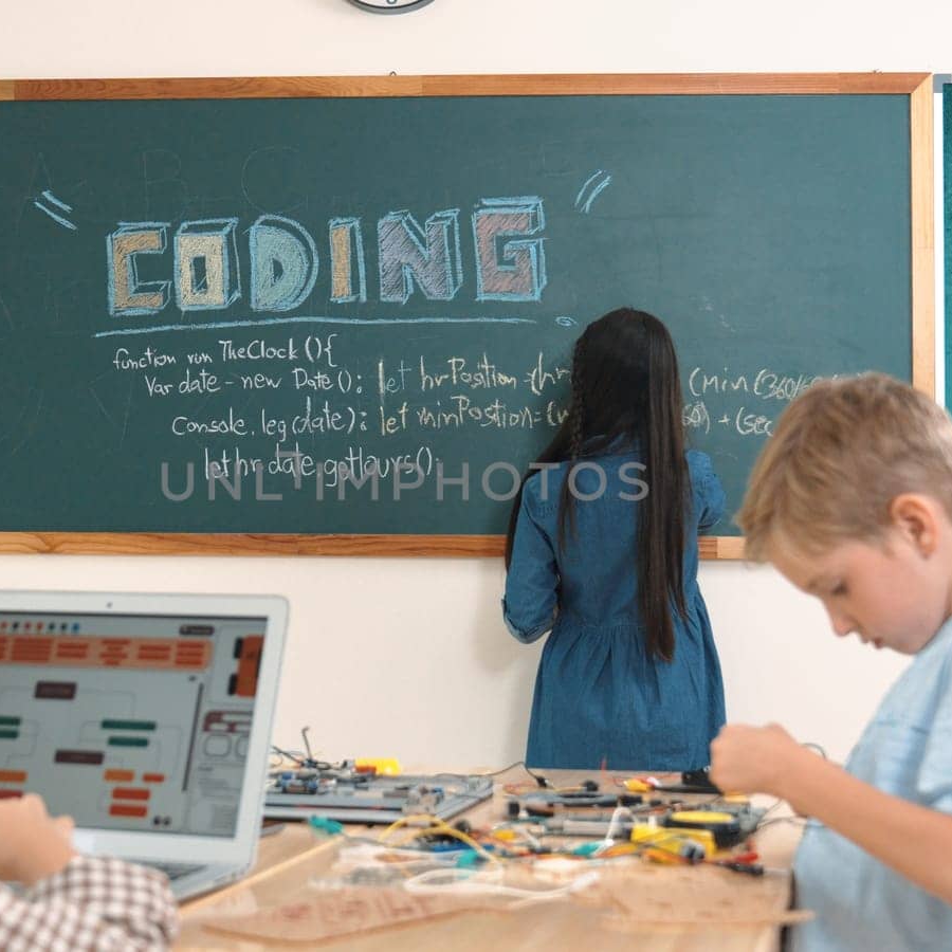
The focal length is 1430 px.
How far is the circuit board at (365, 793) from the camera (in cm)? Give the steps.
Edge pixels: (266, 790), (490, 799)
Real span ≈ 28.1 cm
Span in pixels = √((490 - 266)² + (799 - 790)²) = 224 px
Depth = focal length · real span / span in pixels = 1430 · 28.1 / 224 = 179.4 cm
